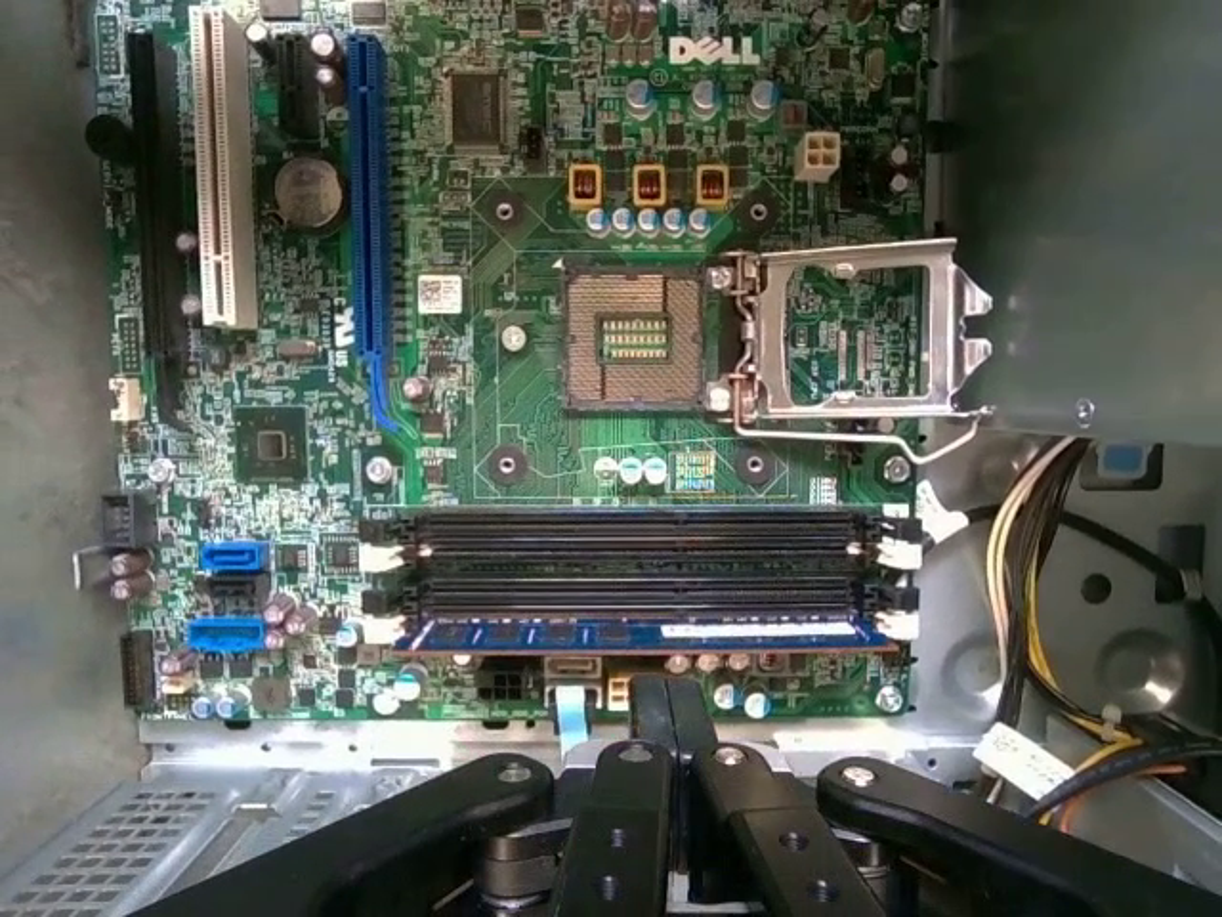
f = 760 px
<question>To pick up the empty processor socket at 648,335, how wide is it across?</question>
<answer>3.9 centimeters</answer>
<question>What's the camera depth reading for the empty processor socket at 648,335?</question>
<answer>22.4 centimeters</answer>
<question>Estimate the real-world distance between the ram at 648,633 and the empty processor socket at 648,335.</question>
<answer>8.6 centimeters</answer>
